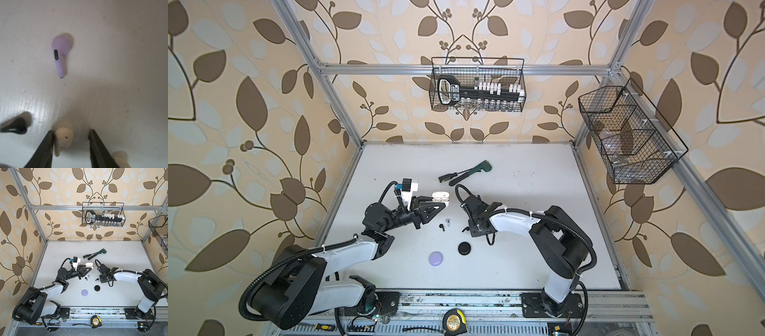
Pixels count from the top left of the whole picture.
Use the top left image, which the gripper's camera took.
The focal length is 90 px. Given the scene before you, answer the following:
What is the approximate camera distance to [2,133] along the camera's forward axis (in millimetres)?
87

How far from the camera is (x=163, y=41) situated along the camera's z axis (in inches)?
3.78

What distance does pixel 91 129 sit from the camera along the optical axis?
0.329 ft

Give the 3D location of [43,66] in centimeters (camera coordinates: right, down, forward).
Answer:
(-3.7, -1.5, 8.3)

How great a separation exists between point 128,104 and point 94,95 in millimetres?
34

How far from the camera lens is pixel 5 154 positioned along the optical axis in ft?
0.299

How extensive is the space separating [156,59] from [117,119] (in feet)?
0.214

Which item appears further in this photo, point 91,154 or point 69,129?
point 69,129

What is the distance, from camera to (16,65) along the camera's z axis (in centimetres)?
7.8

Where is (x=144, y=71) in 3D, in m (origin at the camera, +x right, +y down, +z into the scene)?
(0.056, -0.011, 0.098)

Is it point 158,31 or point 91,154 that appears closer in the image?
point 91,154

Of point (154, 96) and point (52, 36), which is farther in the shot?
point (154, 96)

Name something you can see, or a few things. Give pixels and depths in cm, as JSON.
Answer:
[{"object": "cream earbud", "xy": [64, 137], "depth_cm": 9.4}]

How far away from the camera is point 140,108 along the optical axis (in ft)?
0.340

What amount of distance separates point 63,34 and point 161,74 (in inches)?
3.87

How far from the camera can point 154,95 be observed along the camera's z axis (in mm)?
103

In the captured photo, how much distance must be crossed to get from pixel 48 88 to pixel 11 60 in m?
0.041

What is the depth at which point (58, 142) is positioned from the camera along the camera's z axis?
9.5 cm
